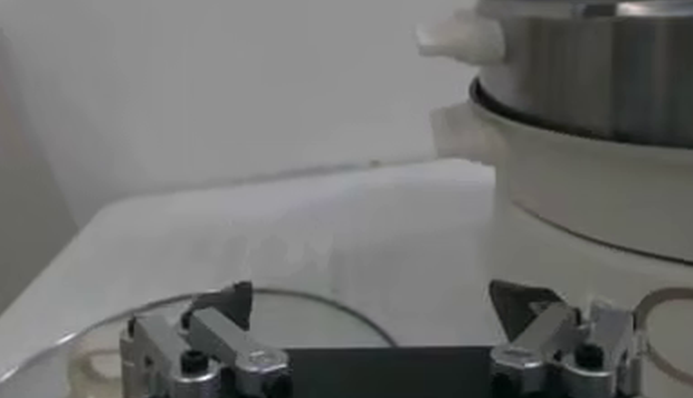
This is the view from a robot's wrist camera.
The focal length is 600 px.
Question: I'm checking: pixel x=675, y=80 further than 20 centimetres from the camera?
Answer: Yes

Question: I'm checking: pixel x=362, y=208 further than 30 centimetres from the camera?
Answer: Yes

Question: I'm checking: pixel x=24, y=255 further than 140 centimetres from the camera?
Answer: No

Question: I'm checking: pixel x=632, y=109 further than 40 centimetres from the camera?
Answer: No

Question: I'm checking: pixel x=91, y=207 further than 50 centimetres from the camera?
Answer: Yes

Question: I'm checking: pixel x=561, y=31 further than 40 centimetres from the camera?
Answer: No

